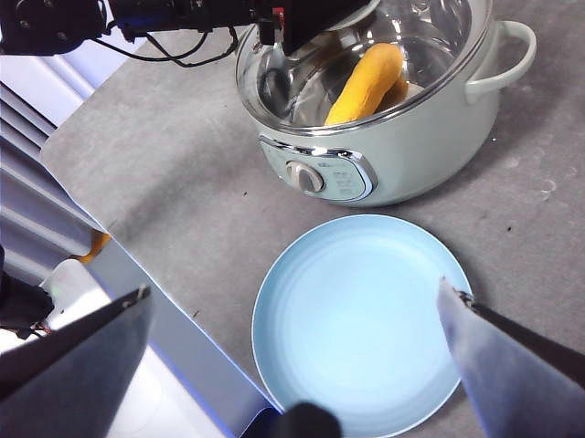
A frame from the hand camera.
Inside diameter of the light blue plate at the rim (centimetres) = 18.4 cm
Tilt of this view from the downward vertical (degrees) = 38 degrees
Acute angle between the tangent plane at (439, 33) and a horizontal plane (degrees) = 83 degrees
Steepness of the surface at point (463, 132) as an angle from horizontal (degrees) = 88 degrees
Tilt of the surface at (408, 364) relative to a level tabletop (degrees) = 1 degree
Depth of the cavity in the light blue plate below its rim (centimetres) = 1.6 cm
